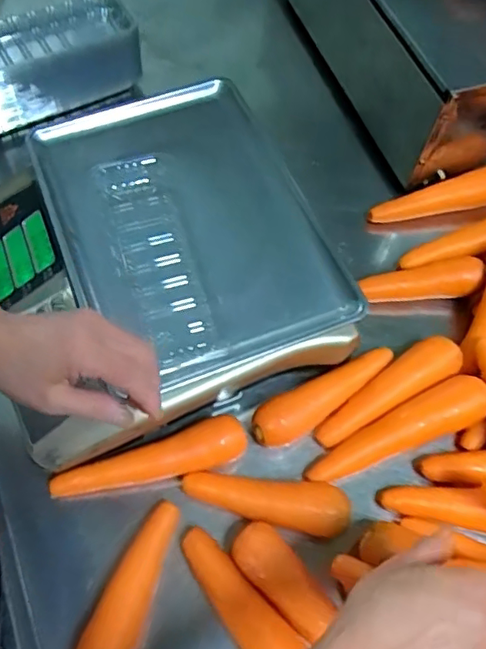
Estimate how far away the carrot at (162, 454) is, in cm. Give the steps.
Edges: (49, 492), (246, 433)
True size ≈ 19.1 cm
Apparent size = √((246 − 49)² + (492 − 433)²) = 206 px
Focal length ≈ 580 px
Depth = focal length × true size / apparent size = 580 × 19.1 / 206 = 53.8 cm
